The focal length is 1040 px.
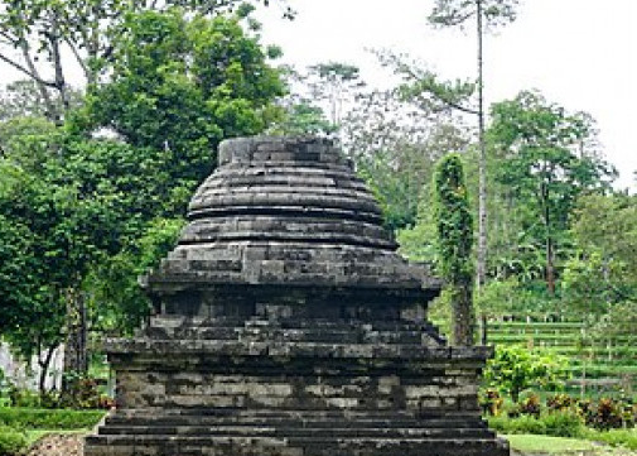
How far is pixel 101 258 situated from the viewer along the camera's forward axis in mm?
24542

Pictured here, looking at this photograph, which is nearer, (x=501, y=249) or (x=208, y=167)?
(x=208, y=167)

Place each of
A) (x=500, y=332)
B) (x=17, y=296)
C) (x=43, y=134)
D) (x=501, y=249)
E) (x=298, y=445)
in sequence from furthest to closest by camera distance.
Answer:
(x=501, y=249)
(x=500, y=332)
(x=43, y=134)
(x=17, y=296)
(x=298, y=445)

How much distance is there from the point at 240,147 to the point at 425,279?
153 inches

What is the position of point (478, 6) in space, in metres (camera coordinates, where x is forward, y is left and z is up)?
(38.57, -5.92, 8.16)

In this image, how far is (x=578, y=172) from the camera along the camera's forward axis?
4817 cm

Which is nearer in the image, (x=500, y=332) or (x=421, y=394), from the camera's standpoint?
(x=421, y=394)

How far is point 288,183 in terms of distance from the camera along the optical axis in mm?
15942

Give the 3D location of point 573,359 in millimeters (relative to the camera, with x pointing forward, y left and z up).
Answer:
(39117, -9642, -4963)

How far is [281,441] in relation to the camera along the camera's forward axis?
1324 centimetres

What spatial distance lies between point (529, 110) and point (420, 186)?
9.43 metres

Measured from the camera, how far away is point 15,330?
2445 centimetres

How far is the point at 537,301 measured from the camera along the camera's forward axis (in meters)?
46.8

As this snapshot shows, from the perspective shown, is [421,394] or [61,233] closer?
[421,394]

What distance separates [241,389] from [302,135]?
476 cm

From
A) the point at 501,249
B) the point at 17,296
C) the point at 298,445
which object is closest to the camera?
the point at 298,445

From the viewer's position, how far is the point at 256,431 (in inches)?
525

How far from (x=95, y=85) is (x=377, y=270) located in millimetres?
14683

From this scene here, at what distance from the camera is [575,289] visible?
3765 cm

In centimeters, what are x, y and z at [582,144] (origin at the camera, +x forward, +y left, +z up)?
(4930, -1251, 395)

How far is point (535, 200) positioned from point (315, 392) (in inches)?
1447

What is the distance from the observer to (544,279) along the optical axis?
50.7 metres

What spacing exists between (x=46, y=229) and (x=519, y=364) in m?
12.4
